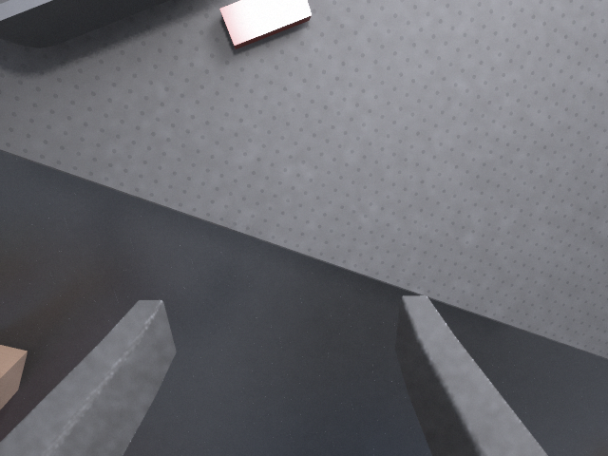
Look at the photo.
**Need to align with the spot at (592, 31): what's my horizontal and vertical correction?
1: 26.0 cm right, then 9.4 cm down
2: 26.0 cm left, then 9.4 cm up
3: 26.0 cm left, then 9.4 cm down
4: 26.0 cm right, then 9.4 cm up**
4

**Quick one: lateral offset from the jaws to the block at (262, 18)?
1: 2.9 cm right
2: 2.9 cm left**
2

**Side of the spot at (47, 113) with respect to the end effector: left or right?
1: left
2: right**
1

